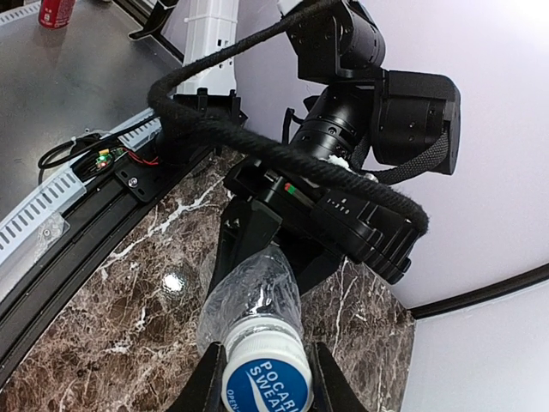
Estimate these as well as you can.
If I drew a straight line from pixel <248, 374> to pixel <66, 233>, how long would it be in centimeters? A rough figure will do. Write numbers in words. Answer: thirty-three centimetres
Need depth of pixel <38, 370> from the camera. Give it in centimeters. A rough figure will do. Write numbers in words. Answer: twenty-two centimetres
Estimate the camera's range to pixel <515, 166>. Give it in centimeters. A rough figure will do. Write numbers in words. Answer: forty-one centimetres
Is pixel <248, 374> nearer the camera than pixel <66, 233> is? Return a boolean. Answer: true
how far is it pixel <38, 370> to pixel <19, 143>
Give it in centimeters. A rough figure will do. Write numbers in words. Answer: twenty-nine centimetres
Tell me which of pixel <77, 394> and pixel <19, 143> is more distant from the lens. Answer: pixel <19, 143>
